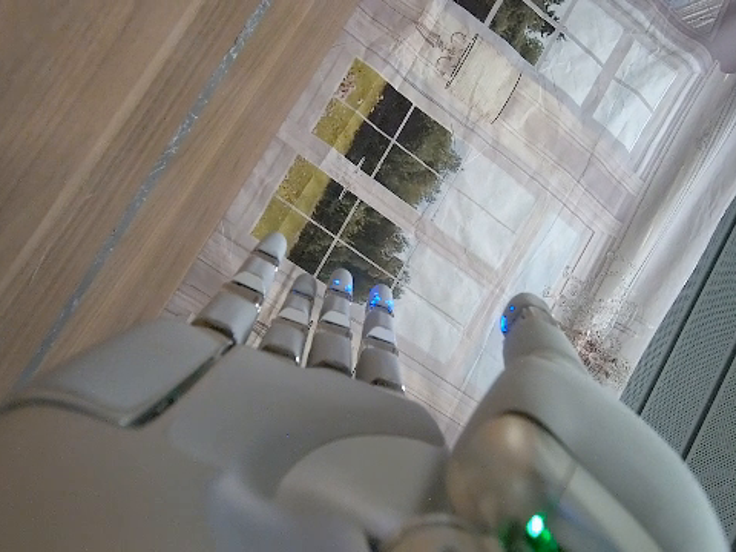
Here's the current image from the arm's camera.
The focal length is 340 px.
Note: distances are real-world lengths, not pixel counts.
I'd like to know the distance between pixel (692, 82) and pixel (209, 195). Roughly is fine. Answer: Pixel (209, 195) lies at a distance from pixel (692, 82) of about 0.94 metres.
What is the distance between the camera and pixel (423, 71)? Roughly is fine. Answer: The distance from the camera to pixel (423, 71) comes out to 0.62 metres.
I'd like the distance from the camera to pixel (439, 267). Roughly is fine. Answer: From where the picture was taken, pixel (439, 267) is about 0.63 metres away.
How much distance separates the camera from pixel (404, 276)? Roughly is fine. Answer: Looking through the camera, pixel (404, 276) is about 0.62 metres away.
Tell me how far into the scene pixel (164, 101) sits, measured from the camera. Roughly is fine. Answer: In this image, the depth of pixel (164, 101) is roughly 0.27 metres.
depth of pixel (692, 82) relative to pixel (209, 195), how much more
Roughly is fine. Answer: Pixel (692, 82) is more remote from the camera than pixel (209, 195) by 0.24 metres.
